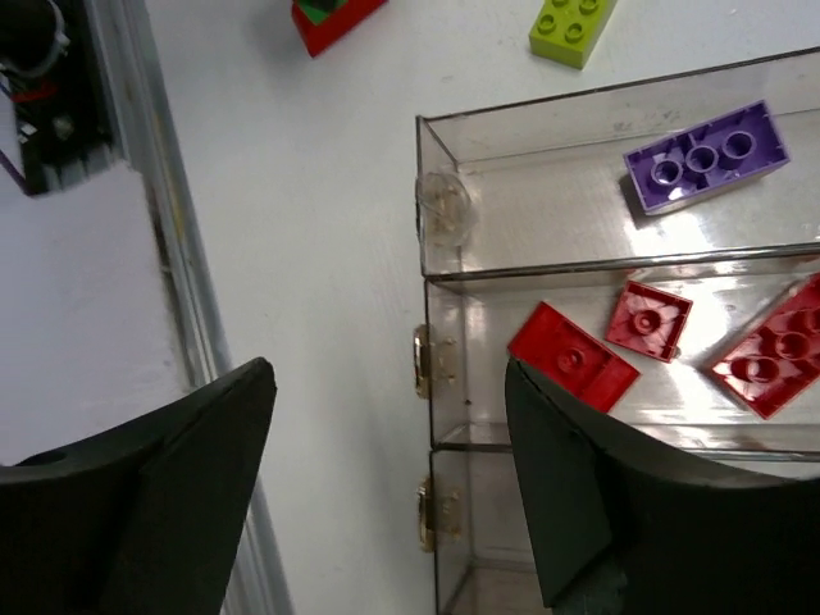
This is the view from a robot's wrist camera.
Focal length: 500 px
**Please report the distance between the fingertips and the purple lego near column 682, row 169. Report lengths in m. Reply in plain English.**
Straight-line range from the fingertips to the purple lego near column 682, row 169: 0.194m.

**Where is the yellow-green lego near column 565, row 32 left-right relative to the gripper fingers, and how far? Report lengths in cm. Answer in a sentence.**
To be in line with the yellow-green lego near column 565, row 32, the fingertips should slide 8.6cm to the right.

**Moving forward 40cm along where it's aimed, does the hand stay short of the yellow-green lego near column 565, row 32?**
No

